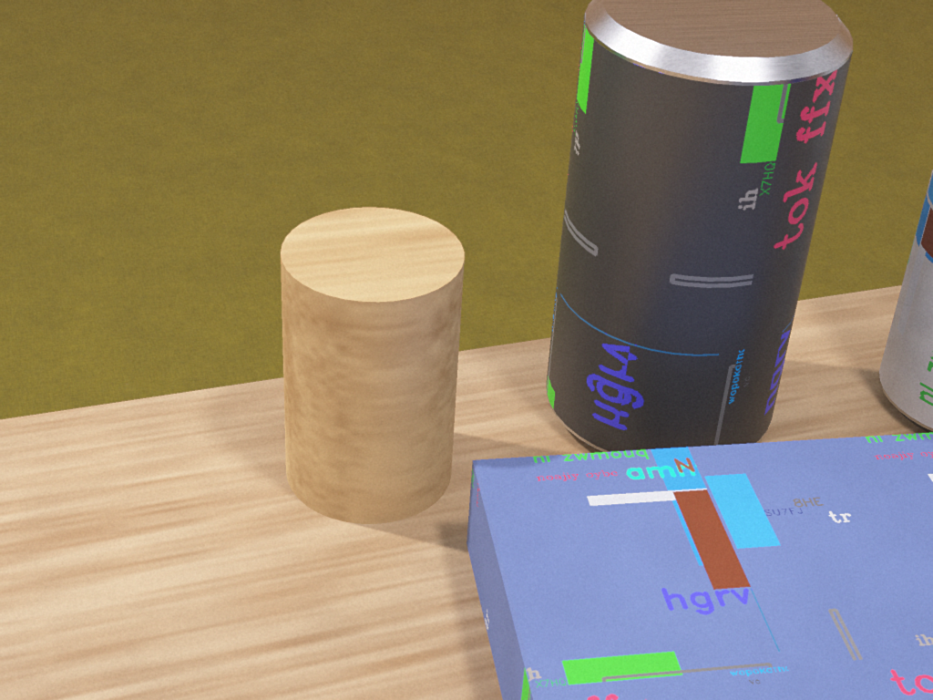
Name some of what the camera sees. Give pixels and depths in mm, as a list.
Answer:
- cylinder (370,362): 342 mm

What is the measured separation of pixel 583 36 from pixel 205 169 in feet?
6.08

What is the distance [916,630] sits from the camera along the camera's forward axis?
31.0 centimetres

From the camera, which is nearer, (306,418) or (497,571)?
(497,571)

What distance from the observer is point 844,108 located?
2450mm

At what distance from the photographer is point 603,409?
0.39 metres

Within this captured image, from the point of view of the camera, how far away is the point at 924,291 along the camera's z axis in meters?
0.40

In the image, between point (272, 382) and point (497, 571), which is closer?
point (497, 571)

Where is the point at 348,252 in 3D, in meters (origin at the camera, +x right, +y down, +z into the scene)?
(-0.029, -0.024, 0.350)

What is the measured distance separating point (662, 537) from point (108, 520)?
5.61 inches

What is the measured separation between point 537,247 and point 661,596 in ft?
5.61

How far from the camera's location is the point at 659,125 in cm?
33.7

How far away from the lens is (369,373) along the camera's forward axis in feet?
1.13

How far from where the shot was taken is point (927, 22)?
280.7 cm

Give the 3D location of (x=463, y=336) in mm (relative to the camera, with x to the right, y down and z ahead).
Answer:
(-4, -17, 1817)

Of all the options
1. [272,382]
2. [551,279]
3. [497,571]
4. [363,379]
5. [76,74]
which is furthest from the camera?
[76,74]

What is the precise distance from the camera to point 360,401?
1.144ft

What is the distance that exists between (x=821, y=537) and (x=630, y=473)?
0.156 ft
